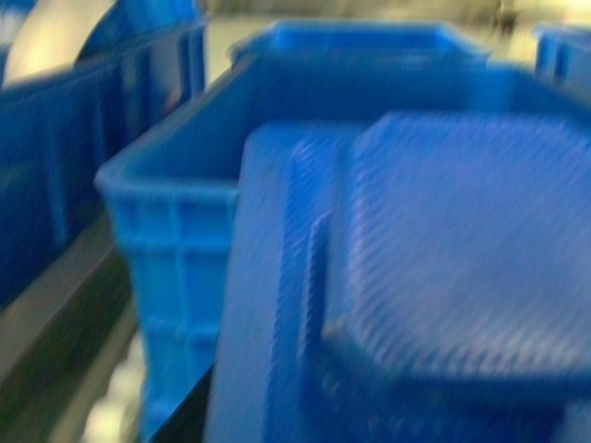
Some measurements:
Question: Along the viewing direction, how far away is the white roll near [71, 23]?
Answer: 59.8 centimeters

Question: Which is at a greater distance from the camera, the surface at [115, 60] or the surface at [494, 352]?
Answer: The surface at [115, 60]

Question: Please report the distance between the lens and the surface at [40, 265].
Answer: 53.6 centimeters

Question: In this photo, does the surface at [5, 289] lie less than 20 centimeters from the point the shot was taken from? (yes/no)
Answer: No

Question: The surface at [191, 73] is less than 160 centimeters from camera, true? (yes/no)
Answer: Yes

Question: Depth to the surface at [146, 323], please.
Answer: 30.2 centimeters

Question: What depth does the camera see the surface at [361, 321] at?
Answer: 6.5 centimeters

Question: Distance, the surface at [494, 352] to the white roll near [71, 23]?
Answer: 62.6 centimeters

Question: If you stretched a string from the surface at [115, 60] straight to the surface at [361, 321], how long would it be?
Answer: 66.2 centimeters

